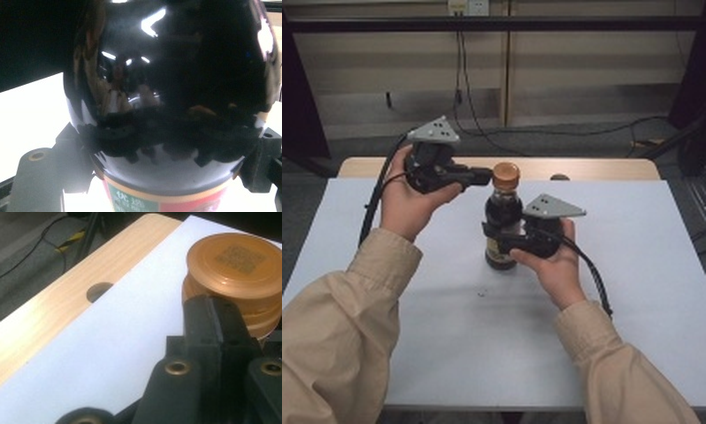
**Question:** Find the depth of point (117, 333).
A. 74.8 centimetres
B. 39.5 centimetres
**Answer:** B

**Question:** Is point (213, 390) or is point (103, 365) the farther one from the camera?
A. point (103, 365)
B. point (213, 390)
**Answer:** A

**Question:** Give an estimate of the distance between point (213, 390) and point (36, 379).
A. 31.5 centimetres
B. 47.0 centimetres
**Answer:** A

**Question:** What's the front-to-back distance from point (226, 328) to point (36, 379), relative to the camera?
A. 53.5 centimetres
B. 27.4 centimetres
**Answer:** B

**Question:** does point (61, 285) sit closer to the lens than point (51, 242) does
A. No
B. Yes
**Answer:** B

**Question:** What's the distance between point (226, 328) and point (61, 285)?
A. 200.2 centimetres
B. 93.8 centimetres
C. 43.9 centimetres
**Answer:** C

